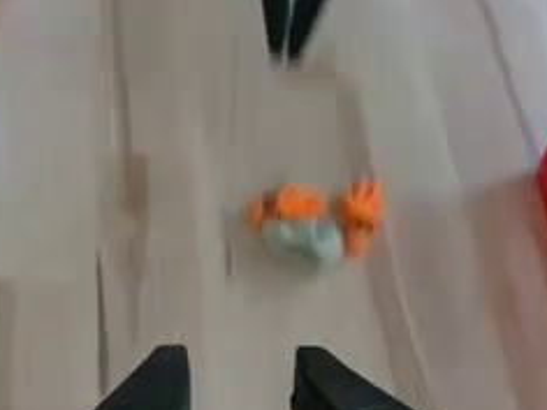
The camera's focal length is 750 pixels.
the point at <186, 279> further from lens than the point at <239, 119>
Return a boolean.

false

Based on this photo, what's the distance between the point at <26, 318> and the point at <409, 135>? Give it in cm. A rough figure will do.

about 21 cm

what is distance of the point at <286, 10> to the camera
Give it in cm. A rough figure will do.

about 26 cm

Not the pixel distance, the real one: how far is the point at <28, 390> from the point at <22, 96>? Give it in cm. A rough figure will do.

about 14 cm

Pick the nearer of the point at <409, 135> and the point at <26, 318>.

the point at <26, 318>

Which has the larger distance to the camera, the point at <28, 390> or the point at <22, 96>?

the point at <22, 96>

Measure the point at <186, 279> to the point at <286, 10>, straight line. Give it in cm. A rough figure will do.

about 11 cm

